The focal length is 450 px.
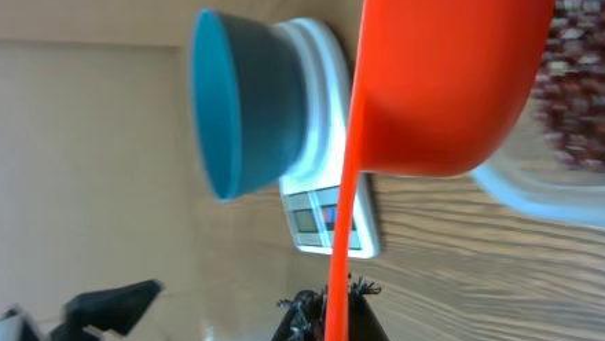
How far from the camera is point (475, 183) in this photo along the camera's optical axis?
0.257 metres

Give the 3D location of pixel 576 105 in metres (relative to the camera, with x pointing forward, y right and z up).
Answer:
(0.151, 0.098, 0.023)

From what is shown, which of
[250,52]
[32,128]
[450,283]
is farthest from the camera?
[32,128]

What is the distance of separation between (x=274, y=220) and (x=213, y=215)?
0.368m

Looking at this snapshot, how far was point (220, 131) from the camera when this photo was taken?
47.1cm

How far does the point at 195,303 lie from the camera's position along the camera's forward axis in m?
1.121

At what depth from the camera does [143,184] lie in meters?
1.087

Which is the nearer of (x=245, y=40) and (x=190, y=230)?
(x=245, y=40)

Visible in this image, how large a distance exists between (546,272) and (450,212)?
73 mm

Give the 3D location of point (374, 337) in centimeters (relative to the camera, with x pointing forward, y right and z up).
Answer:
(7.1, 1.1, -2.6)

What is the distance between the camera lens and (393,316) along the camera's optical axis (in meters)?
0.354

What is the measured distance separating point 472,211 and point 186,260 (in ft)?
3.146

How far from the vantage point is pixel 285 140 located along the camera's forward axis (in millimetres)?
359

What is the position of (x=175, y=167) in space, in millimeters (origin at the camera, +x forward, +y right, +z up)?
(1121, -308, 9)

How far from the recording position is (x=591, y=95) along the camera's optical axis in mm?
146

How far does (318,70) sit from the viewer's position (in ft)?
1.169

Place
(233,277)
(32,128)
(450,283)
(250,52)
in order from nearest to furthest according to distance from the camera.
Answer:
(450,283), (250,52), (233,277), (32,128)

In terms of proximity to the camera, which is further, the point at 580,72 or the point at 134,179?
the point at 134,179

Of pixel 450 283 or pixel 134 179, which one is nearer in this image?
pixel 450 283

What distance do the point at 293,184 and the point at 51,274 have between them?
0.790 meters

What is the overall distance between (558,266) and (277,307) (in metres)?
0.466

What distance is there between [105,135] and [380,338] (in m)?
1.091

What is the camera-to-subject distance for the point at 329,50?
35.9 cm
